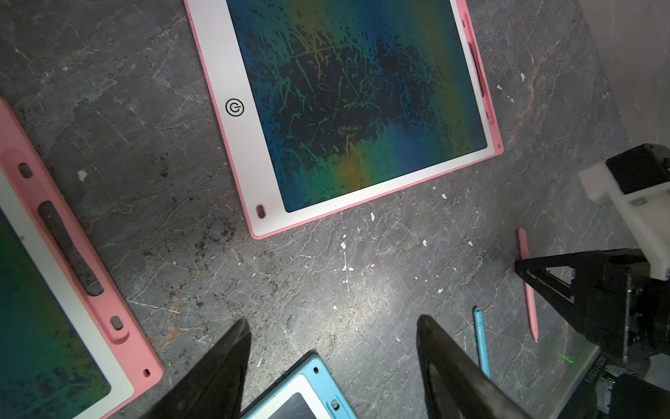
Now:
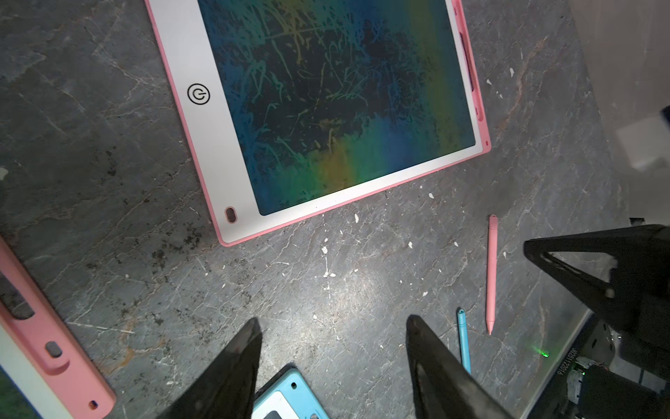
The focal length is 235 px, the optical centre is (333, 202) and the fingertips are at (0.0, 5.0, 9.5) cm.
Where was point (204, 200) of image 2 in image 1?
[238, 198]
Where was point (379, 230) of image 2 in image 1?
[394, 228]
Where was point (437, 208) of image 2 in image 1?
[451, 208]
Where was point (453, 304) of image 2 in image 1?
[469, 303]
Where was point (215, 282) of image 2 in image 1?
[247, 271]
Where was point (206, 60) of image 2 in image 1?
[241, 78]
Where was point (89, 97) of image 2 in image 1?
[148, 113]
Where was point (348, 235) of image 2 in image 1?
[365, 232]
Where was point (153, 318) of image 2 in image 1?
[195, 301]
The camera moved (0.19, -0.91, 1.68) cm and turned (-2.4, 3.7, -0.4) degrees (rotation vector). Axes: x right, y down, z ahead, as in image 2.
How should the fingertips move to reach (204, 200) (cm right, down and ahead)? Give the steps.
In image 1: (238, 198)
Lens distortion: small
With the camera's turn undone = (238, 198) rotated by (2.4, -3.7, 0.4) degrees = (220, 187)
Parallax in x = 220 - 204 = 16 px
Pixels from centre = 220 - 333 = -113 px
Depth = (focal length · move right - pixels from centre · move ahead) / parallax = (235 · 0.19 - (-113) · 1.68) / 16 = (44.65 - (-189.84)) / 16 = 234.49 / 16 = 14.7 cm
Right of the camera = (x - centre x) · depth / focal length = (204 - 333) · 14.7 / 235 = -8.1 cm
Down from the camera = (y - centre y) · depth / focal length = (200 - 202) · 14.7 / 235 = -0.1 cm
Offset = (right, down, depth) - fingertips = (-8.1, -0.1, 14.7) - (0.0, 5.0, 9.5) = (-8.1, -5.1, 5.2) cm
If I closed now, would that point be between the fingertips? no
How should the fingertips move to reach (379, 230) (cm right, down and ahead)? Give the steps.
In image 1: (394, 228)
Lens distortion: small
With the camera's turn undone = (394, 228) rotated by (2.4, -3.7, 0.4) degrees = (378, 218)
Parallax in y = 218 - 230 = -12 px
Pixels from centre = 218 - 202 = 16 px
Depth = (focal length · move down - pixels from centre · move ahead) / parallax = (235 · (-0.91) - 16 · 1.68) / (-12) = (-213.85 - 26.88) / (-12) = -240.73 / (-12) = 20.1 cm
Right of the camera ≈ 3.9 cm
Down from the camera ≈ 2.2 cm
Offset = (right, down, depth) - fingertips = (3.9, 2.2, 20.1) - (0.0, 5.0, 9.5) = (3.9, -2.8, 10.6) cm
If I closed now, would that point be between the fingertips? no
